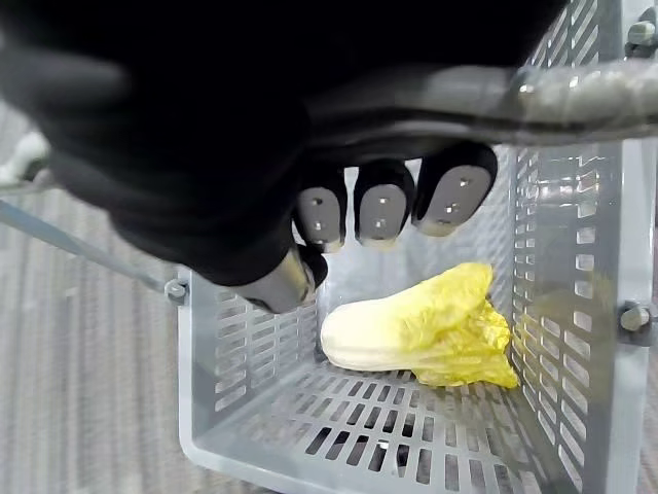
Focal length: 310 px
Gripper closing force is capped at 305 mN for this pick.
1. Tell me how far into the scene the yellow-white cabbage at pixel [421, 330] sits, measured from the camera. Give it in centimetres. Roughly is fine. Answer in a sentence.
That's 30 cm.
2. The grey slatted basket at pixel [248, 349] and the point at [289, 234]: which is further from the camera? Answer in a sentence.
The grey slatted basket at pixel [248, 349], it's more distant.
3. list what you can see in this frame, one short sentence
A black robotic hand with grey fingertips, a yellow-white cabbage, a grey slatted basket and a grey streaky surface.
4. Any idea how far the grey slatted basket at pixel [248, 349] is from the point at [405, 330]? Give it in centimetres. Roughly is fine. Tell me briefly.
Approximately 15 cm.
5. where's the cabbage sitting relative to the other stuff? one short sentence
The cabbage is inside the grey slatted basket, below the gripper fingers.
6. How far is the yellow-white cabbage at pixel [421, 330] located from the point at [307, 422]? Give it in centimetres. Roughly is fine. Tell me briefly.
approx 13 cm
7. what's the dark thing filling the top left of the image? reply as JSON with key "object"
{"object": "black robotic hand"}
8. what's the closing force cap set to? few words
305 mN
